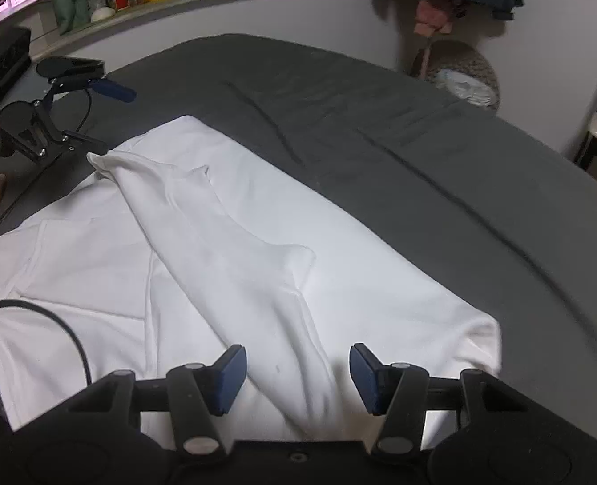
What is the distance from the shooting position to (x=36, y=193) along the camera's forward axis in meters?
0.36

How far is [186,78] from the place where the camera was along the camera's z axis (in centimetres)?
57.4

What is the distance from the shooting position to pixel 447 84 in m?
1.19

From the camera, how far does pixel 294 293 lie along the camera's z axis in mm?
182

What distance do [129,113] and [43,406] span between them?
486 millimetres

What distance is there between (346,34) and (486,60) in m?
0.71

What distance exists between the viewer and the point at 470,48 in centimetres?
127.8

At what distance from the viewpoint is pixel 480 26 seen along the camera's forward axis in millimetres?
1190

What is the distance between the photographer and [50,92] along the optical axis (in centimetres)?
23.9

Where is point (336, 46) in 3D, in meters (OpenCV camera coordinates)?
(0.161, -0.861, 1.260)

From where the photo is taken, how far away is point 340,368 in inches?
6.14

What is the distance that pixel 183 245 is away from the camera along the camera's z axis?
0.21 m

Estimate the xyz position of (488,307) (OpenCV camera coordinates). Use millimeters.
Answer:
(138, 45, 209)

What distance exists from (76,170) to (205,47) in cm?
57.2

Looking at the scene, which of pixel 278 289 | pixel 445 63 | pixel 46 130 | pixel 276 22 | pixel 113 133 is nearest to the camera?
pixel 278 289

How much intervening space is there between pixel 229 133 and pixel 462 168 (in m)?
0.27

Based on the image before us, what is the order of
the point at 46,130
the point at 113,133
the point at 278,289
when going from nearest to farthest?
1. the point at 278,289
2. the point at 46,130
3. the point at 113,133

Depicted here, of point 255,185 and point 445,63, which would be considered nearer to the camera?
point 255,185

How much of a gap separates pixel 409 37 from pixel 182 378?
75.75 inches

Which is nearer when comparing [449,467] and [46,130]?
[449,467]

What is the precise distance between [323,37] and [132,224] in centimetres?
128.5

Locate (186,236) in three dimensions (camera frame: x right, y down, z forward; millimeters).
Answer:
(-75, -5, 215)

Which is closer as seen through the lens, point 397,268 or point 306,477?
point 306,477
